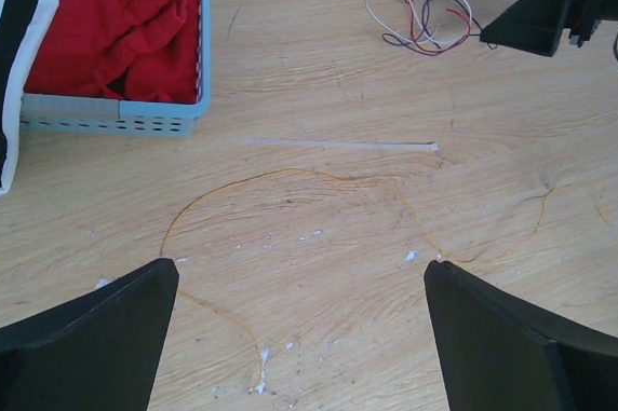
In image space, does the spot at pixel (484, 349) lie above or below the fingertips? Below.
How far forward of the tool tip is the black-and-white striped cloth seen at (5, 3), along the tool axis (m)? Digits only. 0.229
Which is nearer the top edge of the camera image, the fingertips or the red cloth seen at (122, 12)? The red cloth seen at (122, 12).
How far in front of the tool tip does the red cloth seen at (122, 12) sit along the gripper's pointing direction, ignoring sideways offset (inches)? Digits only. 10.9
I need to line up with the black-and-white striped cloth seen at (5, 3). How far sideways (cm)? 19.9 left
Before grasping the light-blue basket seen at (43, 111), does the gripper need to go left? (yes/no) Yes.
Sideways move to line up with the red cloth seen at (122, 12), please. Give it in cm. 13.7 left
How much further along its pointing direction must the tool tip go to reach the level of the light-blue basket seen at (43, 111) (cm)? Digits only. 16.6
